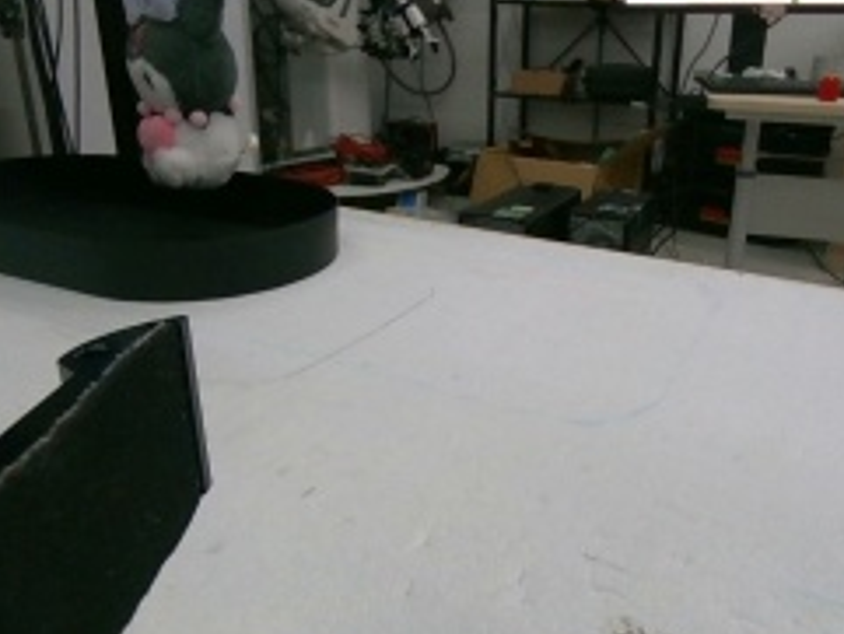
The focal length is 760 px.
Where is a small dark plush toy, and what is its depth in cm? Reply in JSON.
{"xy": [180, 57], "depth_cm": 42.0}
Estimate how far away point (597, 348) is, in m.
0.328
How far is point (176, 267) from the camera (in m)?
0.362
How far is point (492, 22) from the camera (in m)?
3.057
